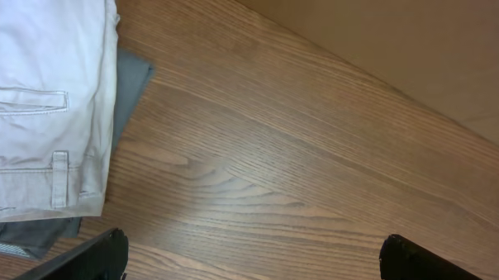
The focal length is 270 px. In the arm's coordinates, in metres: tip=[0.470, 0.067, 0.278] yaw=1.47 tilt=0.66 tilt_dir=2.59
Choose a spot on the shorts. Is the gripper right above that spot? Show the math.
Shorts: at (40, 98)
Where the gripper would land: (187, 198)
Error right in the image ≈ -0.153 m
Error up in the image ≈ 0.101 m
Image right, in the arm's axes = (cos(yaw), sin(yaw)) = (cos(1.47), sin(1.47)) = (0.101, 0.995)
Image up, in the arm's axes = (-sin(yaw), cos(yaw)) = (-0.995, 0.101)
Move = error right × image right + error up × image up = -0.153 × (0.101, 0.995) + 0.101 × (-0.995, 0.101) = (-0.116, -0.142) m
Target = tip + move = (0.470, 0.067) + (-0.116, -0.142) = (0.354, -0.075) m
Distance to move = √((-0.116)² + (-0.142)²) = 0.183 m
Lined up (within 0.02 m)? 0.183 ≥ 0.02, so no
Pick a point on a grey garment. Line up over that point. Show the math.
Grey garment: at (133, 78)
Where the gripper would land: (187, 198)
Error right in the image ≈ -0.074 m
Error up in the image ≈ 0.147 m
Image right, in the arm's axes = (cos(yaw), sin(yaw)) = (cos(1.47), sin(1.47)) = (0.101, 0.995)
Image up, in the arm's axes = (-sin(yaw), cos(yaw)) = (-0.995, 0.101)
Move = error right × image right + error up × image up = -0.074 × (0.101, 0.995) + 0.147 × (-0.995, 0.101) = (-0.154, -0.059) m
Target = tip + move = (0.470, 0.067) + (-0.154, -0.059) = (0.316, 0.008) m
Distance to move = √((-0.154)² + (-0.059)²) = 0.165 m
Lined up to begin with (within 0.02 m)? 0.165 ≥ 0.02, so no
